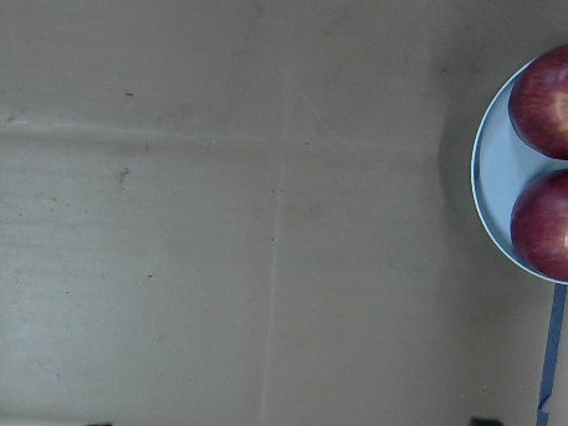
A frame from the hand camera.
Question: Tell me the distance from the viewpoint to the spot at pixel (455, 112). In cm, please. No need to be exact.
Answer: Approx. 45 cm

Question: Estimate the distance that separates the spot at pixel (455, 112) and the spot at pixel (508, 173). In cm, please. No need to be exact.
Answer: Approx. 6 cm

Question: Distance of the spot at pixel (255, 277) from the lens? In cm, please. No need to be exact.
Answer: Approx. 46 cm

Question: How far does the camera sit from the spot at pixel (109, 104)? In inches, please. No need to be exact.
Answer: Approx. 17 in

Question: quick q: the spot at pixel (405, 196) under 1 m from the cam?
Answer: Yes

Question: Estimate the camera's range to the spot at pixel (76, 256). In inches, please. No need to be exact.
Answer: Approx. 17 in

